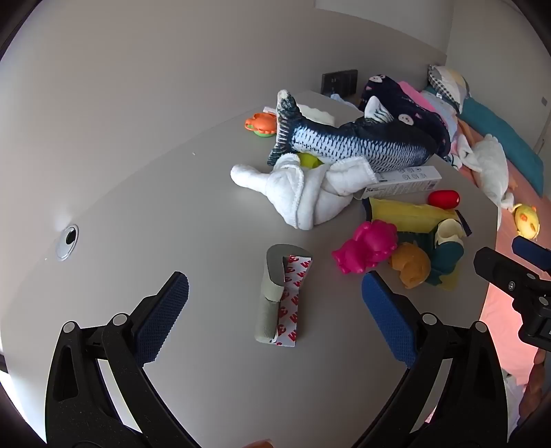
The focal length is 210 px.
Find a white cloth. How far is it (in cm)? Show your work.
Pixel: (307, 196)
Opposite edges: (301, 228), (304, 167)
Span in pixels = √((304 − 301)² + (228 − 167)²) = 61 px
True span ≈ 5.9 cm
Depth = focal length × true span ÷ span in pixels = 210 × 5.9 ÷ 61 = 20.3 cm
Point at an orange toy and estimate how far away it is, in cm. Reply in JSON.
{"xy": [408, 258], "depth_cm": 16.9}
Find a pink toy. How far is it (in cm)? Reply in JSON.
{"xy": [374, 241], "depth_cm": 17.1}
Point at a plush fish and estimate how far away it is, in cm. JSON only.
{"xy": [391, 143], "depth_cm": 18.9}
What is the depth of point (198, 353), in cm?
14.9
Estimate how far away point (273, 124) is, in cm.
30.1
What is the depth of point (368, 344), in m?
0.151
